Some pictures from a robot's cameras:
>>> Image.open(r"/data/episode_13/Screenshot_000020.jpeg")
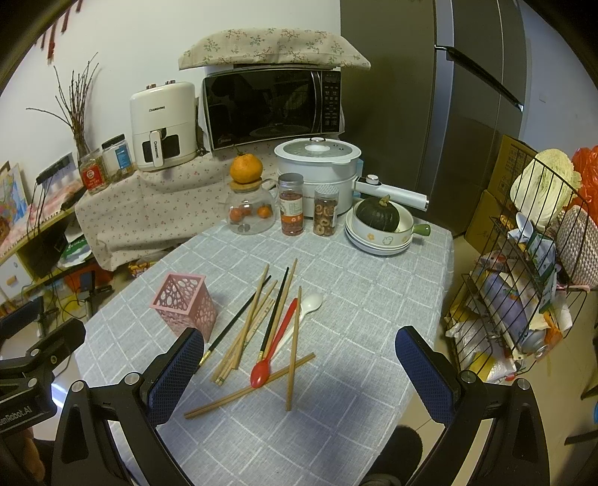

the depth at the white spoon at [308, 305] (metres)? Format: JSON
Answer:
{"result_m": 0.412}
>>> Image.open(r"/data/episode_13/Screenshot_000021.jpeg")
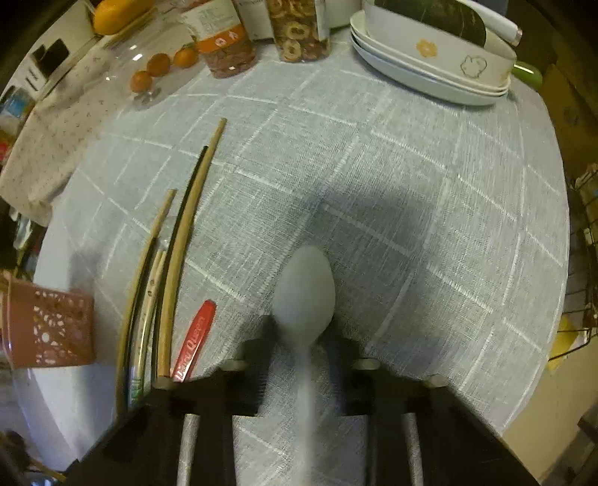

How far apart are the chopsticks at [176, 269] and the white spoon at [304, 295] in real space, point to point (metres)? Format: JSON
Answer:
{"result_m": 0.084}
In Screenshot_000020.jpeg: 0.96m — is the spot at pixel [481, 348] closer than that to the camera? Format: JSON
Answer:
{"result": true}
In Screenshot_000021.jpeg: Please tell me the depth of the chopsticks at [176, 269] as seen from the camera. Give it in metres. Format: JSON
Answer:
{"result_m": 0.133}
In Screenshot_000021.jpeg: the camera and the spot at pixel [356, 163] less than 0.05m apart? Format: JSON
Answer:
{"result": false}
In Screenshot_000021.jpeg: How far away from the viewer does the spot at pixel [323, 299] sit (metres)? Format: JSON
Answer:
{"result_m": 0.115}
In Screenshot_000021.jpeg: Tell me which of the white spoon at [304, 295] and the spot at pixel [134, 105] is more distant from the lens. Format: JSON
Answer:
{"result": "spot at pixel [134, 105]"}
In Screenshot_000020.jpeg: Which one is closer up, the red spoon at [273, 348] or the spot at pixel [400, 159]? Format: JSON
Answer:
{"result": "red spoon at [273, 348]"}
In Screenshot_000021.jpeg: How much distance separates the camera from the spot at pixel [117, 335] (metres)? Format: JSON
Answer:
{"result_m": 0.136}
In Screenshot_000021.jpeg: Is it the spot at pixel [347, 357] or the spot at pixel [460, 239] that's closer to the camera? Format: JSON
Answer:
{"result": "spot at pixel [347, 357]"}
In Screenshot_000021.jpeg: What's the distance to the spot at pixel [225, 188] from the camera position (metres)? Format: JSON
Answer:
{"result_m": 0.144}
